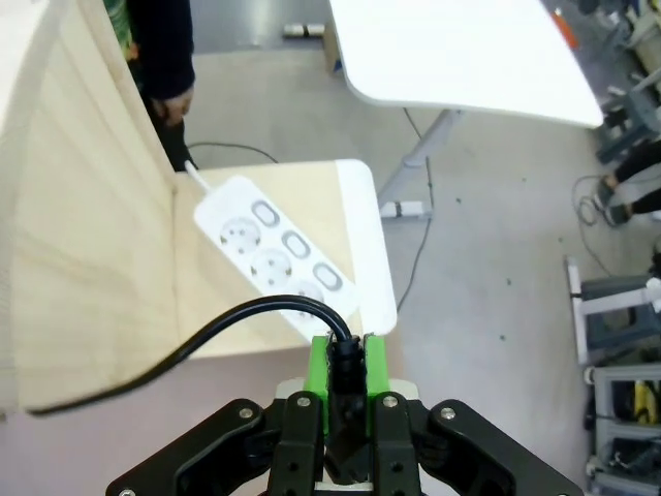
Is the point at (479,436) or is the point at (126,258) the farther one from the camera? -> The point at (126,258)
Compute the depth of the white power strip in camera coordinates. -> Approx. 34.7 cm
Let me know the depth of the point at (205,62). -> Approx. 149.6 cm
